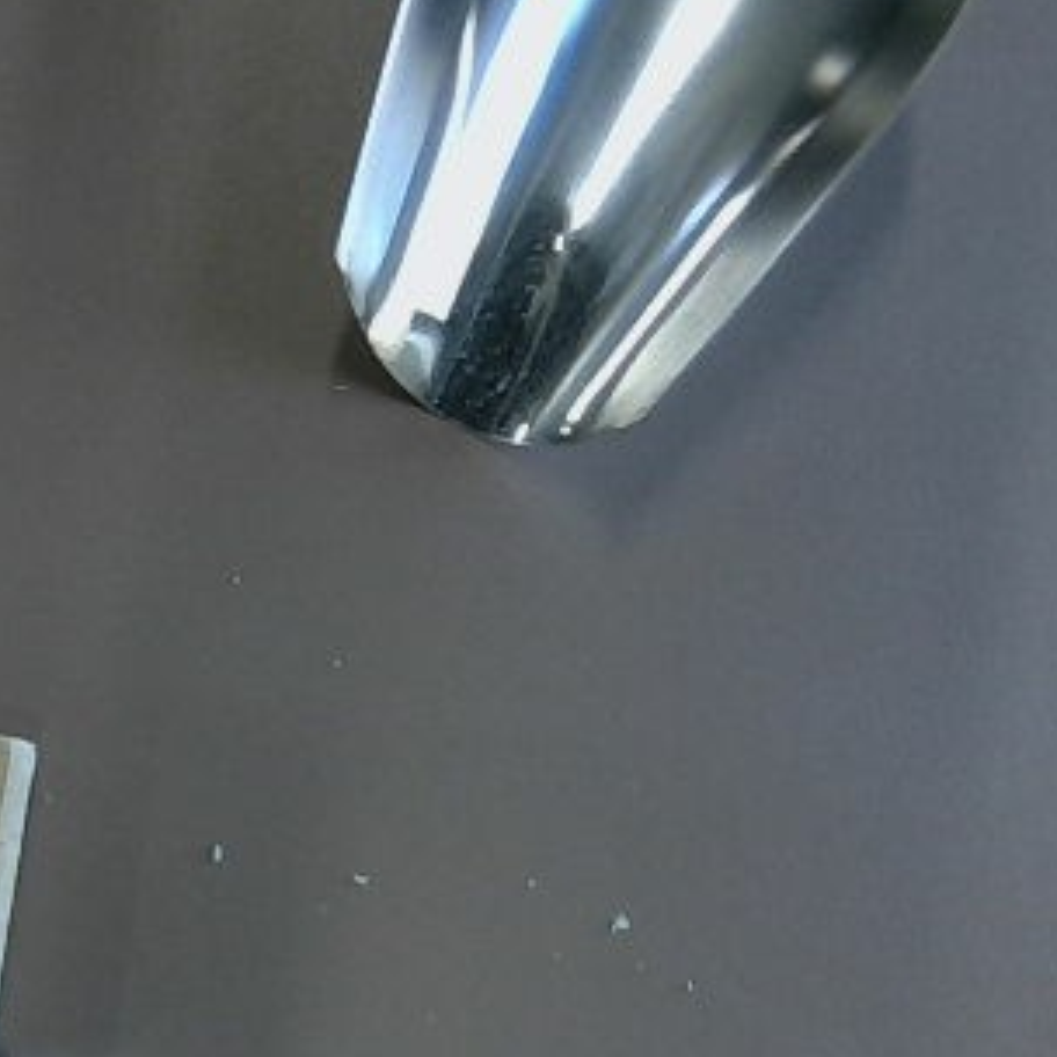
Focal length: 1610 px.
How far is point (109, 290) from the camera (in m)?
0.334
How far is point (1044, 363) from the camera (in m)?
0.319
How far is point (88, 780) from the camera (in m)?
0.328
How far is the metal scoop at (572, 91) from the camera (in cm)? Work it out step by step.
Actual size ≈ 8.6 cm
Endpoints: (394, 42), (843, 166)
Size in the image = √((843 - 394)² + (166 - 42)²) = 466 px
Distance = focal length × actual size / size in the image = 1610 × 8.6 / 466 = 29.7 cm
